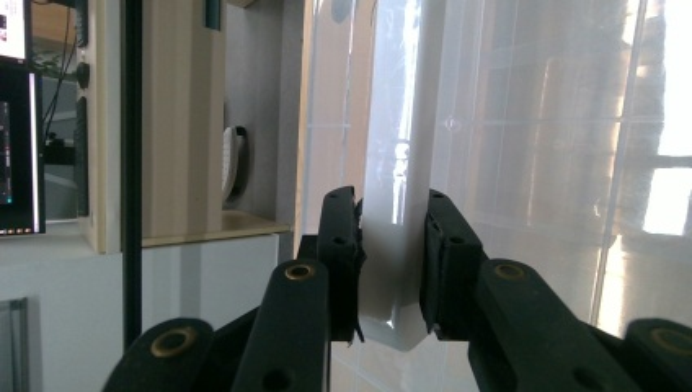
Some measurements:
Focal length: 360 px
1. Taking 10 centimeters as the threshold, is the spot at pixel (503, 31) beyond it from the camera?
Yes.
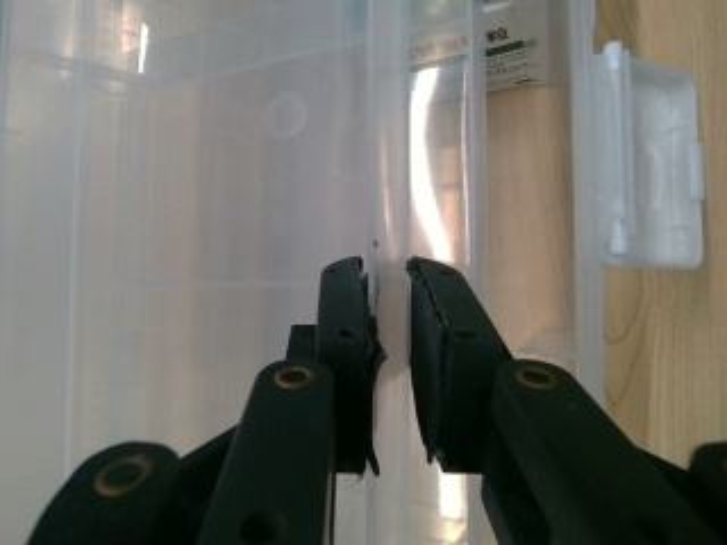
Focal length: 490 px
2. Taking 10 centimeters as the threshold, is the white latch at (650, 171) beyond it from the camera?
Yes.
